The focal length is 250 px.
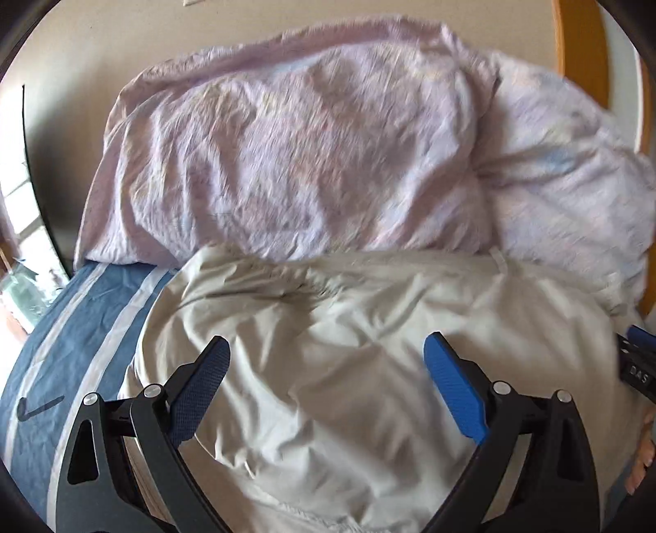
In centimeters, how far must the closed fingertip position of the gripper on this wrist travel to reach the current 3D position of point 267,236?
14.3

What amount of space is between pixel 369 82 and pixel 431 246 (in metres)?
0.182

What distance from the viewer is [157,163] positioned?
22.8 cm

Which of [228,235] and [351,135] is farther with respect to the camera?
[228,235]

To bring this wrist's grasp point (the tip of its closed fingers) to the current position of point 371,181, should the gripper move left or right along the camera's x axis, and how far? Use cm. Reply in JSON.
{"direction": "right", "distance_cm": 4.1}

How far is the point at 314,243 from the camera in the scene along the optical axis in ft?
0.777

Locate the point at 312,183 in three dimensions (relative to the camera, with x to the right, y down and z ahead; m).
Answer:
(-0.013, -0.074, 0.217)

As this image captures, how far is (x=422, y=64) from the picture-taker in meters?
0.192

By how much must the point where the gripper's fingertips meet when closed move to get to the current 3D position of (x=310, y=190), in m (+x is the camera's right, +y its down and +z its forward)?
(-0.014, -0.102, 0.088)

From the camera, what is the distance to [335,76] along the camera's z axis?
0.211m

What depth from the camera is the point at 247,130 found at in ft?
0.739

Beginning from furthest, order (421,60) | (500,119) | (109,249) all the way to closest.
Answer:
(109,249) > (500,119) > (421,60)

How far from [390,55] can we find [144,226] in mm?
344

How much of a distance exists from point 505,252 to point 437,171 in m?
0.139

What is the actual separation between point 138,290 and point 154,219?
0.318ft

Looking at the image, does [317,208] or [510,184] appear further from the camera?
[510,184]

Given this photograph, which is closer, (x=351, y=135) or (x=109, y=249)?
(x=351, y=135)

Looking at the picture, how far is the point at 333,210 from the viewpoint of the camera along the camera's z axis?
0.737ft

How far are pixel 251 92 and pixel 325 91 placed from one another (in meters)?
0.083

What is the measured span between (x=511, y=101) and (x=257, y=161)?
31.6 centimetres

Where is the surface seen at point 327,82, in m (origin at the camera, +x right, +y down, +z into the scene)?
(0.000, -0.189, 0.210)

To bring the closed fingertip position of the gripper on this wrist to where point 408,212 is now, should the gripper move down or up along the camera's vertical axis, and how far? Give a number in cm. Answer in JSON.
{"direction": "up", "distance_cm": 8.4}

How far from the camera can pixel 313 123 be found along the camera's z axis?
20.9cm

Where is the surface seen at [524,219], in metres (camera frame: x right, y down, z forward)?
(0.242, -0.058, 0.237)

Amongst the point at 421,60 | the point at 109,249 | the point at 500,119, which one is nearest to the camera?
the point at 421,60

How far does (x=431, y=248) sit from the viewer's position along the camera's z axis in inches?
8.95

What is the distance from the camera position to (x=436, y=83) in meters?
0.195
